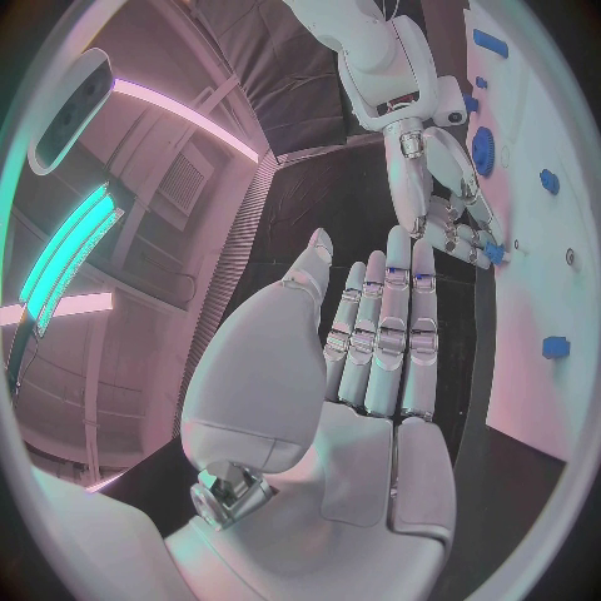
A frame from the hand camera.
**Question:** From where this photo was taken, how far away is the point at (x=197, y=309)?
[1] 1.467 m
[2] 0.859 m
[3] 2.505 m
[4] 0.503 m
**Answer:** 1

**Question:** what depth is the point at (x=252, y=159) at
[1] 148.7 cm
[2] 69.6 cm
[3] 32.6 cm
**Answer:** 1

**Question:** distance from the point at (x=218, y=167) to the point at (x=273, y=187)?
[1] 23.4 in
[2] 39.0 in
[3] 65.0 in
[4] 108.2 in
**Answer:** 2

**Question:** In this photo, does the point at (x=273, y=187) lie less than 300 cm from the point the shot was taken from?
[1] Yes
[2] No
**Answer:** 1

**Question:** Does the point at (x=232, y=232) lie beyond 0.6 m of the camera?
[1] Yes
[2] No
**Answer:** 1

